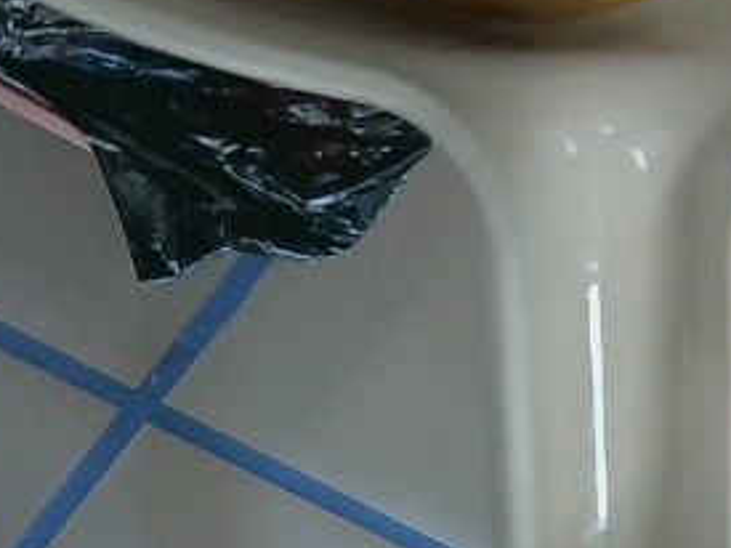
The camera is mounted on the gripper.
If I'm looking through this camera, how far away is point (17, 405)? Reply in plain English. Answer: The z-distance from the camera to point (17, 405) is 44.3 centimeters.
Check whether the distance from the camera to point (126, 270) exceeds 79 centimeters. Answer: no
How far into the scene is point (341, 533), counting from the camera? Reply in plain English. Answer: The distance from the camera to point (341, 533) is 47.7 centimeters.
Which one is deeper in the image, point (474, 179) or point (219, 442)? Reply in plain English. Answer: Between point (219, 442) and point (474, 179), the one lying at greater depth is point (219, 442).
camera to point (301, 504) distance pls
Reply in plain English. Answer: Point (301, 504) has a depth from the camera of 47.0 centimeters.
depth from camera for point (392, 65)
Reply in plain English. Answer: The distance between the lens and point (392, 65) is 13.9 centimeters.
